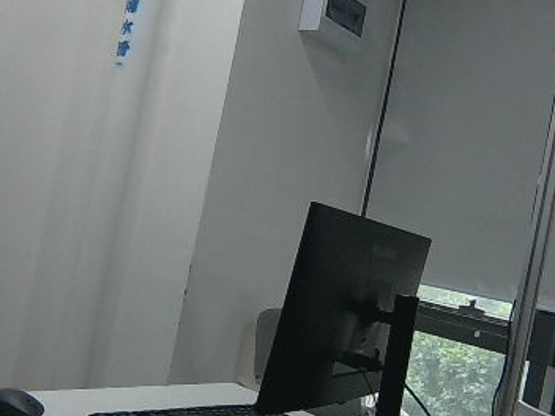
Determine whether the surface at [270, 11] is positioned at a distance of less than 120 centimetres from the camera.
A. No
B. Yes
A
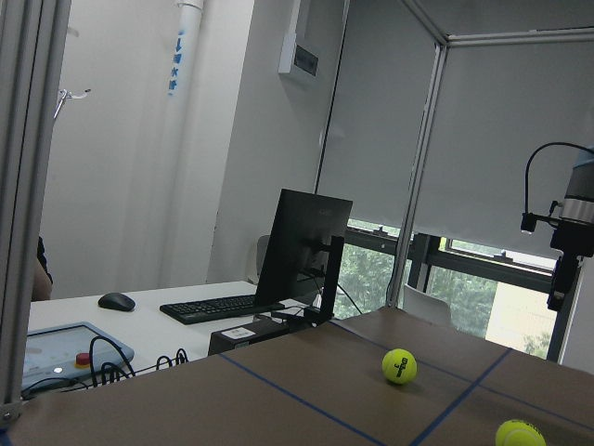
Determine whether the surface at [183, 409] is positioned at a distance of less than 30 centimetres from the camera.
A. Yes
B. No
B
